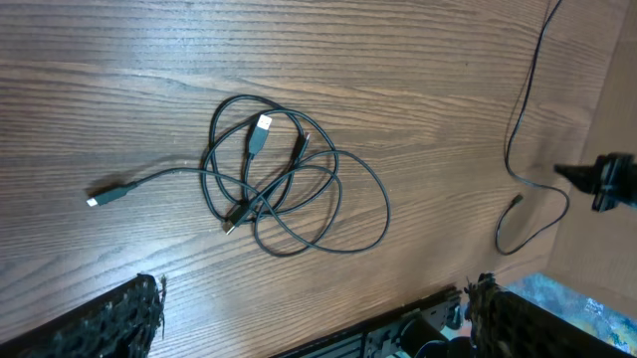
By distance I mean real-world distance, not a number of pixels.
Euclidean the spot at pixel column 490, row 106–the spot at pixel column 70, row 179 ... 579 mm
Euclidean the spot at pixel column 27, row 174–the spot at pixel column 141, row 203 ... 86 mm
Euclidean the spot at pixel column 227, row 104–the spot at pixel column 155, row 253 ... 167 mm
